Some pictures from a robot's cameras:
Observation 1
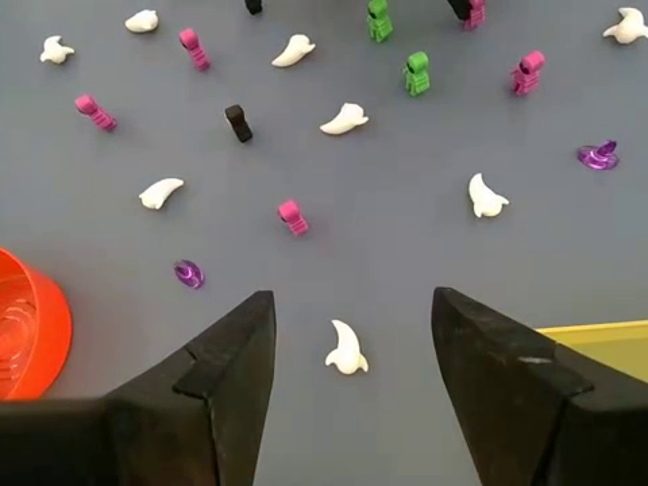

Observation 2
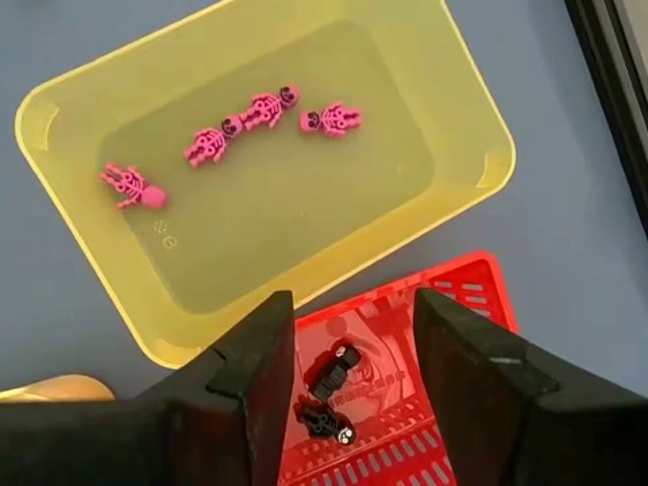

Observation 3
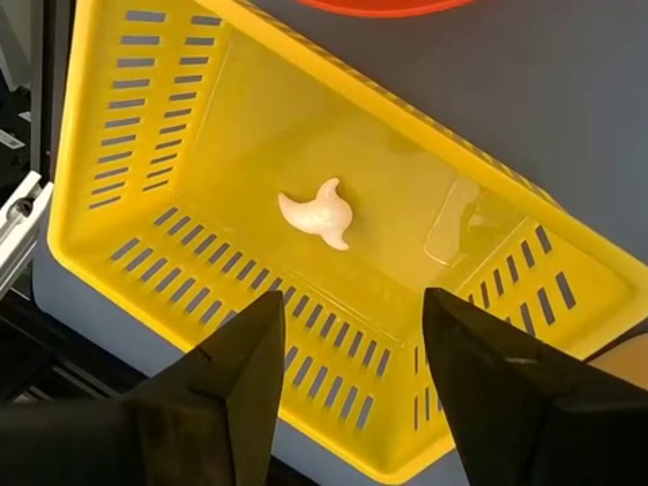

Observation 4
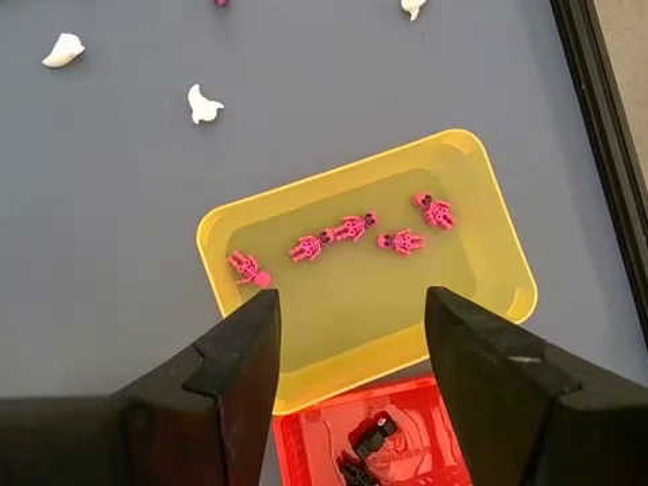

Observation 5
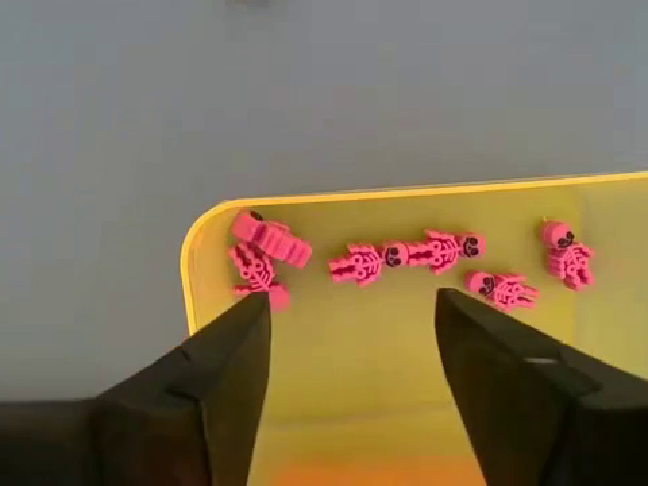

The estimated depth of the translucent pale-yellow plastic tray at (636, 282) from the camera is 19.0 cm.
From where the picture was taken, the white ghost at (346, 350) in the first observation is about 26.3 cm away.
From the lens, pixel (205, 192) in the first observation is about 31.3 cm away.
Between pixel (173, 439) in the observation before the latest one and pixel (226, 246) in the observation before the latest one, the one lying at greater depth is pixel (226, 246) in the observation before the latest one.
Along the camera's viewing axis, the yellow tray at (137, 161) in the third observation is 16.0 cm out.
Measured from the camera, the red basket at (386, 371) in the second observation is 26.1 cm away.
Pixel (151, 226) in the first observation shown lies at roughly 31.1 cm from the camera.
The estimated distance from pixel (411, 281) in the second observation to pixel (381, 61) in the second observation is 13.0 cm.
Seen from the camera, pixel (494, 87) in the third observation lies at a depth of 13.7 cm.
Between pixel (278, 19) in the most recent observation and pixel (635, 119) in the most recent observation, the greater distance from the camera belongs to pixel (635, 119) in the most recent observation.
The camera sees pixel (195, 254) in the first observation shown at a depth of 30.1 cm.
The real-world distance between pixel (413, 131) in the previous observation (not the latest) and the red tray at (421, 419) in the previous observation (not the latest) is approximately 21.5 cm.
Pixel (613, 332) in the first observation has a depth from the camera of 25.6 cm.
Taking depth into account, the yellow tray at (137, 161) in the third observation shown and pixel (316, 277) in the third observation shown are 8.5 cm apart.
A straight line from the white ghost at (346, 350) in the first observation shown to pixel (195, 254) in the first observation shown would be 12.3 cm long.
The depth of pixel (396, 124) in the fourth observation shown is 33.8 cm.
